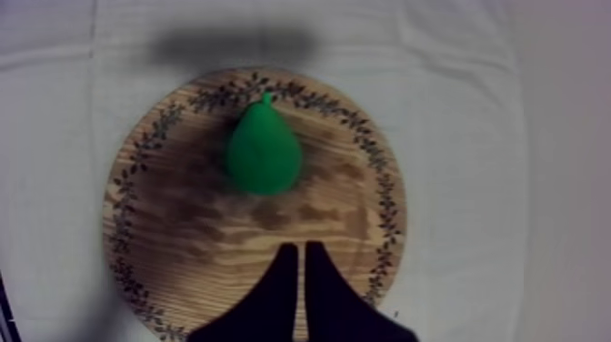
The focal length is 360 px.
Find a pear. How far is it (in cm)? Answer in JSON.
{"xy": [264, 156], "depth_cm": 27.1}
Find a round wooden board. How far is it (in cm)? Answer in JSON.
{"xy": [195, 233], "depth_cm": 30.9}
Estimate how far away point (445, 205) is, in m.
0.397
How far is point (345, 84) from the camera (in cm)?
34.7
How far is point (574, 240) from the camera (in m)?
0.390
